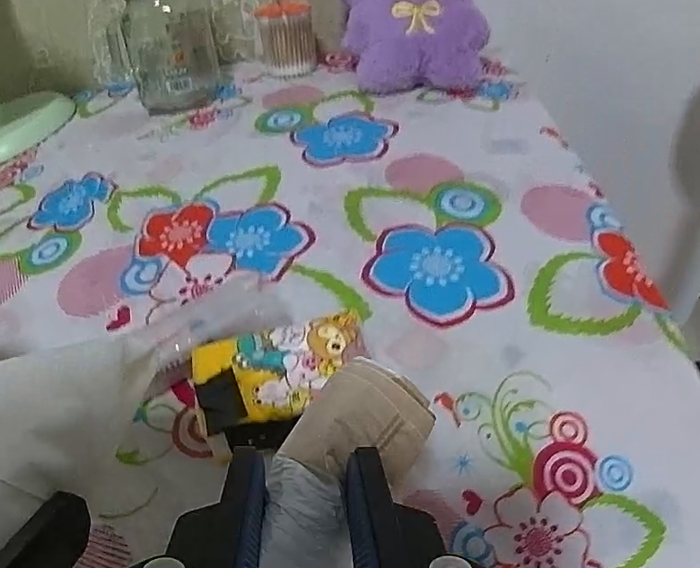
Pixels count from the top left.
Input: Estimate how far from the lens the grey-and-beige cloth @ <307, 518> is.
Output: 0.115 meters
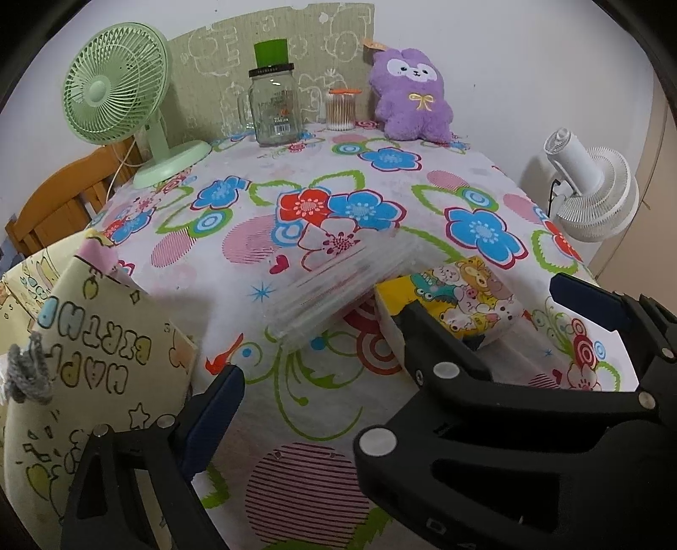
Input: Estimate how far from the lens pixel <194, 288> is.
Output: 0.175 meters
